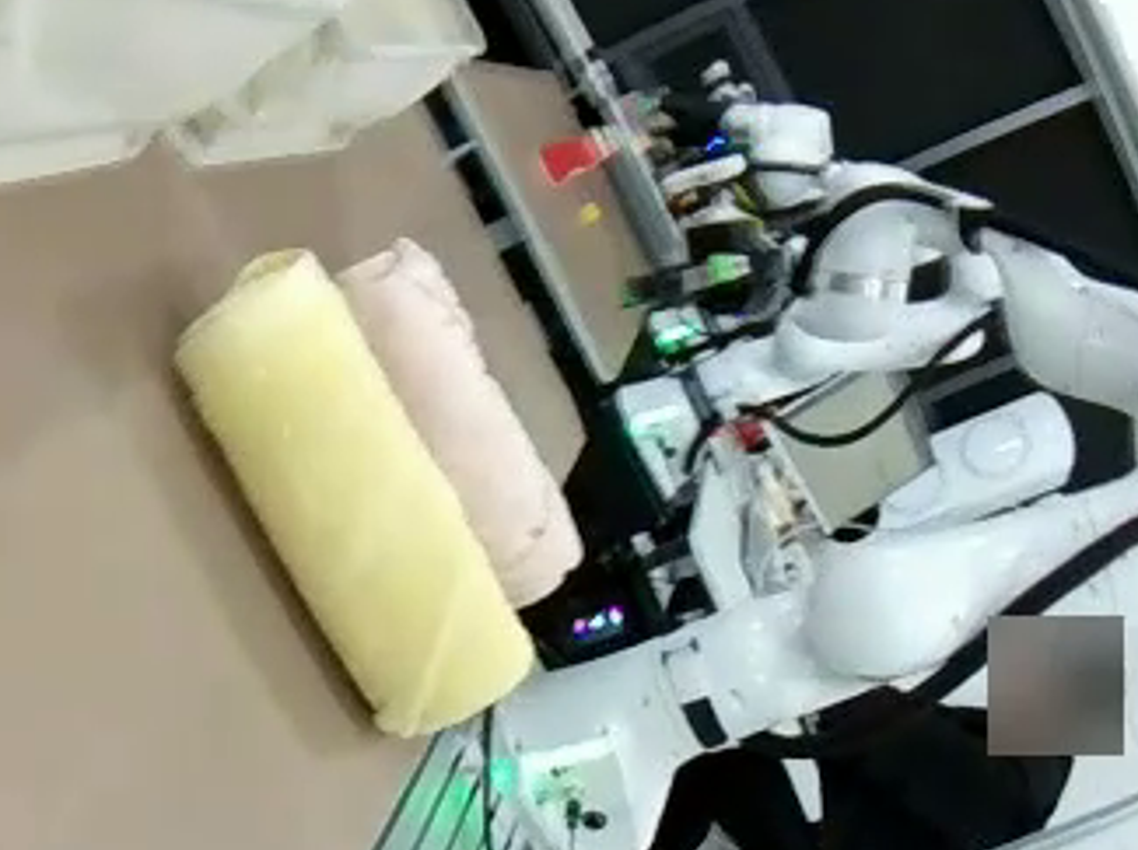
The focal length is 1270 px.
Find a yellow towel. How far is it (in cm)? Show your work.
Location: (348, 477)
Edges: (232, 284), (470, 716)
Size in the image = sqrt((470 - 232)^2 + (716 - 284)^2) = 493 px
Physical size: about 21.2 cm
Distance = focal length * physical size / size in the image = 1270 * 21.2 / 493 = 54.6 cm
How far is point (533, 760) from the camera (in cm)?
106.9
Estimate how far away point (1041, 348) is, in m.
1.03
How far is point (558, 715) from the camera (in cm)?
108.1
